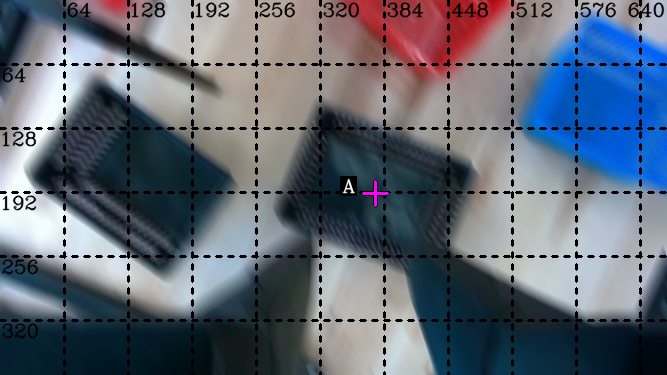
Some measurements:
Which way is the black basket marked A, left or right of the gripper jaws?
right

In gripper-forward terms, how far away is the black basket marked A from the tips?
24.6 cm

